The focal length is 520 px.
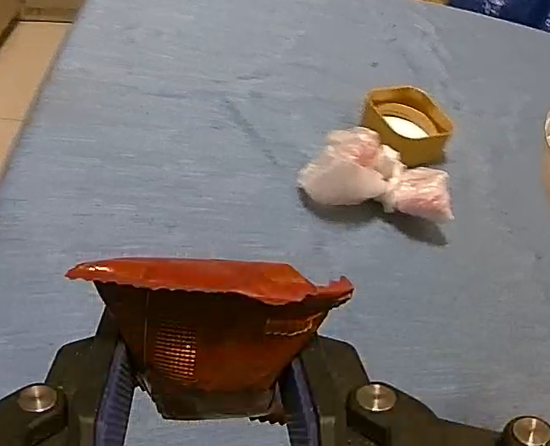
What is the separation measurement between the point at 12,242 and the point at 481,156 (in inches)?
14.81

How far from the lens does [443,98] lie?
0.479 m

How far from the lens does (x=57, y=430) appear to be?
0.073 metres

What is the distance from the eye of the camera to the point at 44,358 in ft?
0.801

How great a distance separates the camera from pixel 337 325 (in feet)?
0.975

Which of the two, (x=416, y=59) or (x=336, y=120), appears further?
(x=416, y=59)

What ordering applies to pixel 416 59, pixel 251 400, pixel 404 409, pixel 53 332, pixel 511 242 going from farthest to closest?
pixel 416 59, pixel 511 242, pixel 53 332, pixel 251 400, pixel 404 409

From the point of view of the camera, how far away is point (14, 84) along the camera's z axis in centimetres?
144.9

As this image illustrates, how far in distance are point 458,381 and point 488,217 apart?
147 mm

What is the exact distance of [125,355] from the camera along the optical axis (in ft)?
0.312

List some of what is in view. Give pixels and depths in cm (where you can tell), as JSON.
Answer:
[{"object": "gold lid", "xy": [409, 126]}, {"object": "dark red snack wrapper", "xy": [214, 319], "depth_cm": 9.3}, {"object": "blue table", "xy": [210, 74], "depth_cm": 43.1}]

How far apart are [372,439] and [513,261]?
322 mm

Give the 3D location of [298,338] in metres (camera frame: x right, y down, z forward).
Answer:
(0.005, 0.021, 0.095)

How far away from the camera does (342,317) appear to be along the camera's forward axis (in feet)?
0.990

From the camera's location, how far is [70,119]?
0.362m

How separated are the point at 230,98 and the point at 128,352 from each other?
1.123 feet

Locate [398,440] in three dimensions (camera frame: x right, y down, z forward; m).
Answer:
(0.019, 0.033, 0.073)

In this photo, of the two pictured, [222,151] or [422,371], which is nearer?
[422,371]
